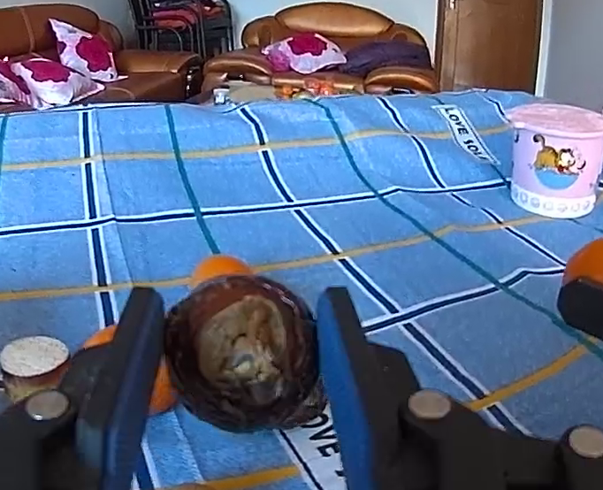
Question: Which one is closer to the lens, the small cork-topped jar at (31, 363) or the dark brown fruit at (242, 366), in this image?
Answer: the dark brown fruit

Question: Distance, the blue checked cloth at (165, 198) to the pink cartoon tub at (560, 159) in cm? Round it.
Answer: 33 centimetres

Question: Guess how far the surface at (198, 68) is from the lens. Report lengths in cm. Round it.
Answer: 347 centimetres

Question: If you stretched a string from the small cork-topped jar at (31, 363) straight to the dark brown fruit at (242, 366), how long would it be in cm? Round it.
Answer: 13 centimetres

Question: Which of these is closer to the viewer: the blue checked cloth at (165, 198) or the surface at (23, 367)?
Answer: the surface at (23, 367)

Question: Would you say the pink cartoon tub at (560, 159) lies more than 22 centimetres from where the camera is?
Answer: yes

